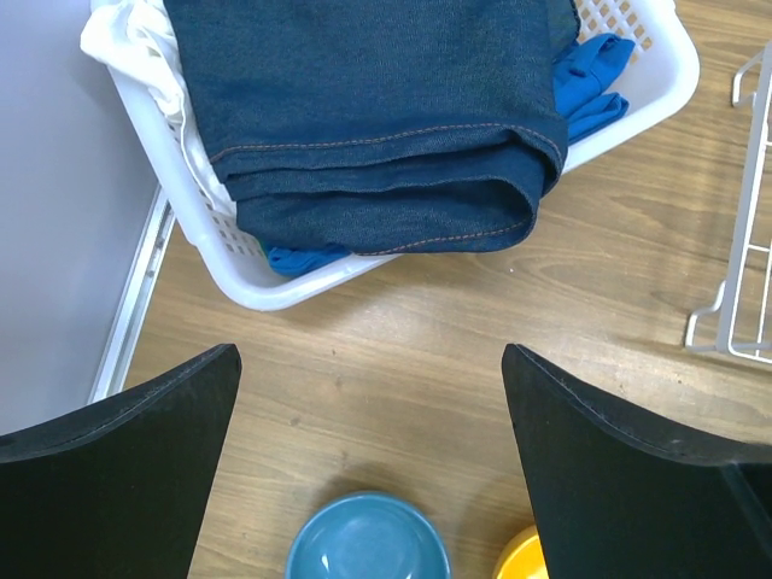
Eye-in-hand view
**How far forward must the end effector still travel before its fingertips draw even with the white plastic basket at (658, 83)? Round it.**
about 24 centimeters

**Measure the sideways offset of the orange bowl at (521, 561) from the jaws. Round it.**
right by 10 centimeters

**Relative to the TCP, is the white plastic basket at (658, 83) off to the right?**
yes

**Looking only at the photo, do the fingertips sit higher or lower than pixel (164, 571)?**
higher

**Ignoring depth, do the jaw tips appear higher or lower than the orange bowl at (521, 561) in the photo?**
higher

